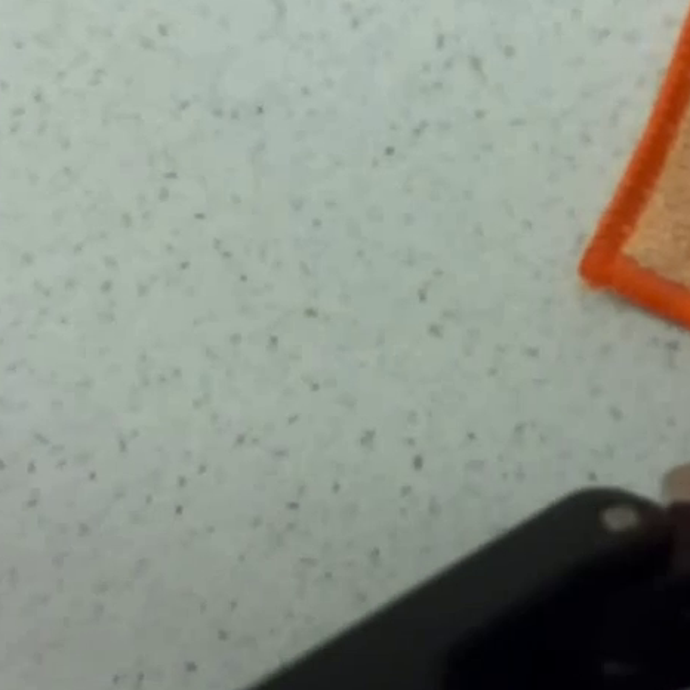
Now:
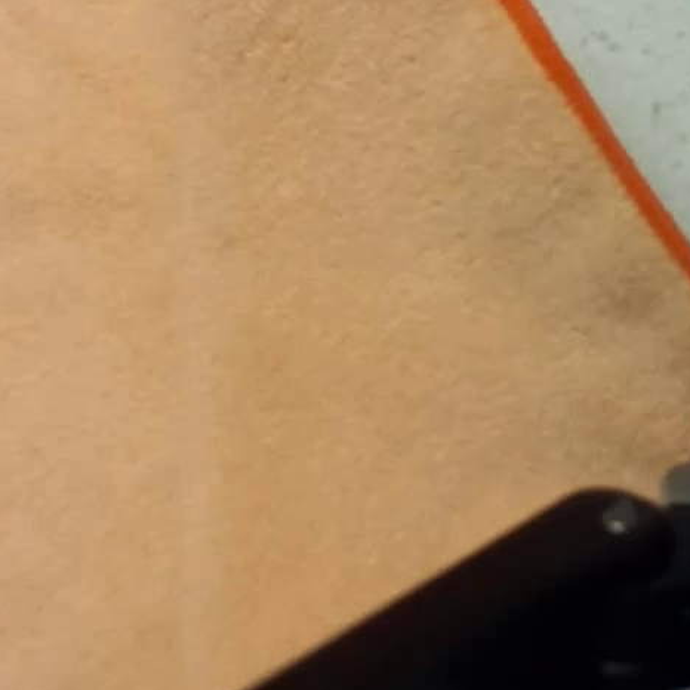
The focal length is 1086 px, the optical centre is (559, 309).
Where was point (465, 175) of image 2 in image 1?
out of view
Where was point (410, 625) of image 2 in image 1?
on the gripper
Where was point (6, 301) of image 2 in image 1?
out of view
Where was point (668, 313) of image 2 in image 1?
out of view
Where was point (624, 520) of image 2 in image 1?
on the gripper
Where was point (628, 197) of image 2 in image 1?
out of view
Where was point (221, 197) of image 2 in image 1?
out of view
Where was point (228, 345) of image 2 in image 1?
out of view
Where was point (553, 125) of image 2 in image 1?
out of view
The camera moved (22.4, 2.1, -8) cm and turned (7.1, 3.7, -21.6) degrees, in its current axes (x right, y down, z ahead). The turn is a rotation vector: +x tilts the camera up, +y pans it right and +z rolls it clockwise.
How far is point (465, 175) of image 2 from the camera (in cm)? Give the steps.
Same point in image 1: out of view, so can't triangulate
Depth by eye ~ 23.8 cm
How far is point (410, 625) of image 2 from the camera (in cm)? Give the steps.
Same point in image 1: it moves with the camera, so can't triangulate
Depth by eye ~ 10.3 cm
